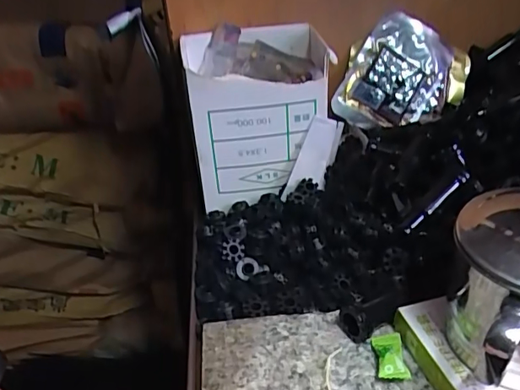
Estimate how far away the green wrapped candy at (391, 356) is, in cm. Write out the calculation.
Opposite edges: (386, 334), (395, 380)
True span ~ 2.9 cm
Span in pixels = sqrt((395 - 386)**2 + (380 - 334)**2) = 47 px
Focal length ~ 510 px
Distance from the camera = focal length * true span / span in pixels = 510 * 2.9 / 47 = 31.5 cm
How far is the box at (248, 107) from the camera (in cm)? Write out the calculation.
Opposite edges: (229, 24), (229, 209)
True span ~ 17.0 cm
Span in pixels = 209 - 24 = 185 px
Distance from the camera = focal length * true span / span in pixels = 510 * 17.0 / 185 = 46.9 cm
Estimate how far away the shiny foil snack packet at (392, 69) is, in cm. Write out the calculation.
Opposite edges: (333, 95), (463, 94)
True span ~ 12.2 cm
Span in pixels = sqrt((463 - 333)**2 + (95 - 94)**2) = 130 px
Distance from the camera = focal length * true span / span in pixels = 510 * 12.2 / 130 = 47.9 cm
